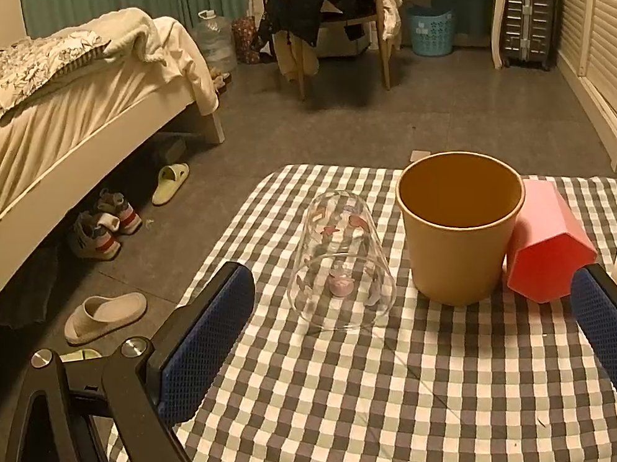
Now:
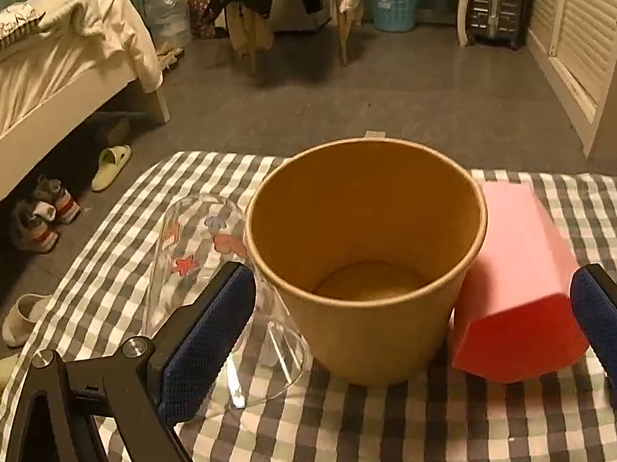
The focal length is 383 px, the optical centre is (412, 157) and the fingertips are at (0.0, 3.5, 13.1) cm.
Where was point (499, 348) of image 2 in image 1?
[535, 274]
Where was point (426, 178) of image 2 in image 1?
[482, 176]
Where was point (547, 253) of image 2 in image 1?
[560, 218]
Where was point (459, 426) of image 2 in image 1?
[511, 327]
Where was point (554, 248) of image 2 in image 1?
[565, 216]
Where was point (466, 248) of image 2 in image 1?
[512, 208]
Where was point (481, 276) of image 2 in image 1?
[522, 229]
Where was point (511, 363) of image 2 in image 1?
[542, 286]
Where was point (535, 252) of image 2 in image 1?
[553, 217]
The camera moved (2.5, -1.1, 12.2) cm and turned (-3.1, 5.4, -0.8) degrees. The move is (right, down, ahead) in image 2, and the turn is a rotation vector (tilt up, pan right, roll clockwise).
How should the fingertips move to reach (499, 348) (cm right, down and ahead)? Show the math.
In image 1: (535, 274)
Lens distortion: too large to triangulate
Estimated depth ≈ 13.9 cm
Right of the camera ≈ 3.6 cm
Down from the camera ≈ 7.8 cm
Offset = (right, down, depth) - fingertips = (3.6, 7.8, 13.9) - (0.0, 3.5, 13.1) = (3.6, 4.3, 0.8) cm
Would the fingertips close on that exact spot? no
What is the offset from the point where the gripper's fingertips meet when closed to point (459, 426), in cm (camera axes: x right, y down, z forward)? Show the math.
In image 1: (511, 327)
Lens distortion: too large to triangulate
Estimated depth ≈ 13.9 cm
Right of the camera ≈ 2.1 cm
Down from the camera ≈ 12.1 cm
Offset = (right, down, depth) - fingertips = (2.1, 12.1, 13.9) - (0.0, 3.5, 13.1) = (2.1, 8.6, 0.8) cm
Would the fingertips close on that exact spot? no
